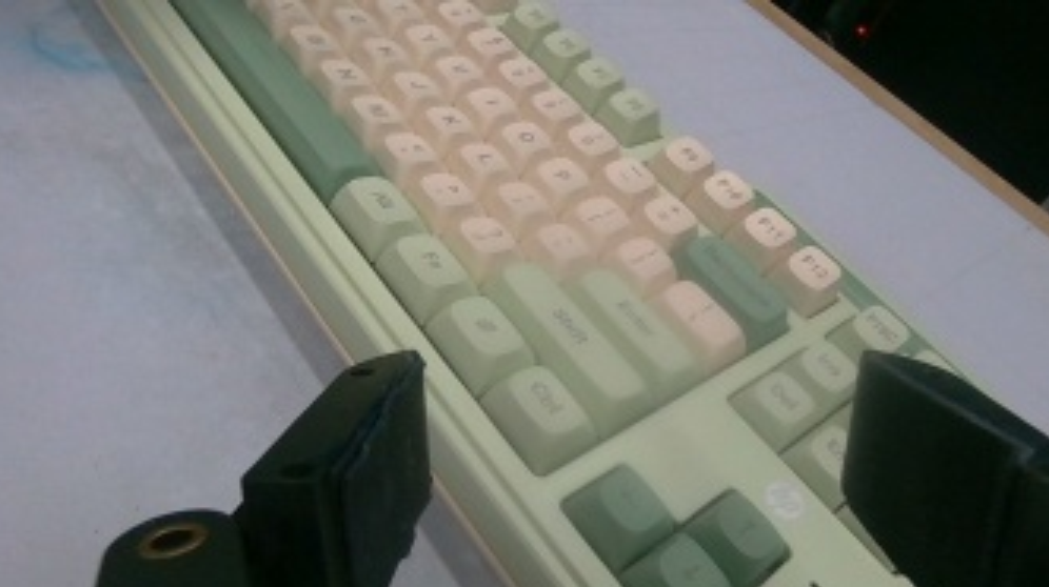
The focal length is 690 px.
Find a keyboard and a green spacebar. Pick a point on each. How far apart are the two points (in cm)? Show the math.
Keyboard: pixel (507, 228), depth ~ 19.0 cm
Green spacebar: pixel (317, 140), depth ~ 18.4 cm
Gap across the image ~ 5.5 cm
Depth gap = 19.0 - 18.4 = 0.6 cm
Distance = sqrt(gap across the image**2 + depth gap**2) = sqrt(5.5**2 + 0.6**2) = 5.5 cm
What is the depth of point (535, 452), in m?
0.149
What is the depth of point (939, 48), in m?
1.608
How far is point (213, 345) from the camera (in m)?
0.166
